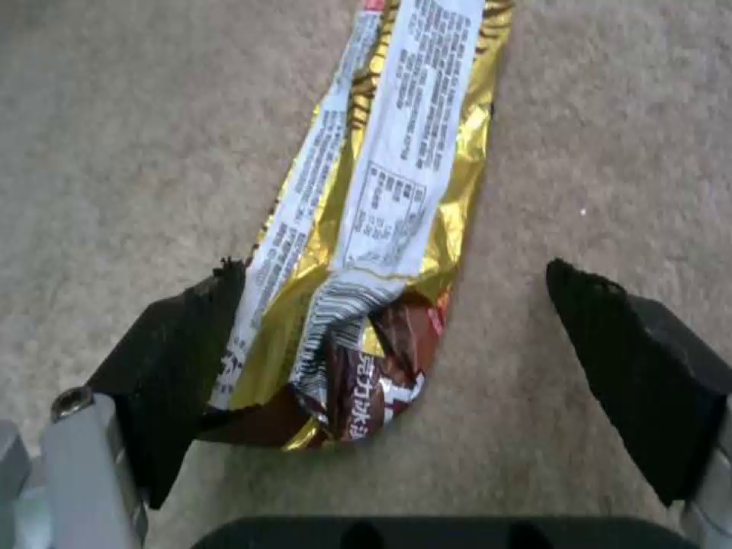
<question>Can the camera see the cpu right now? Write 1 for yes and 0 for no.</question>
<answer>0</answer>
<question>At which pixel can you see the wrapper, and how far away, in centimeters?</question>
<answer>(397,153), 13 centimetres</answer>
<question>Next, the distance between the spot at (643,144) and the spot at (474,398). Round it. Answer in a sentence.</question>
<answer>As the crow flies, the spot at (643,144) to the spot at (474,398) is 9 centimetres.</answer>
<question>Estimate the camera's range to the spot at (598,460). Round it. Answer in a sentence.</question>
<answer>The z-distance from the camera to the spot at (598,460) is 10 centimetres.</answer>
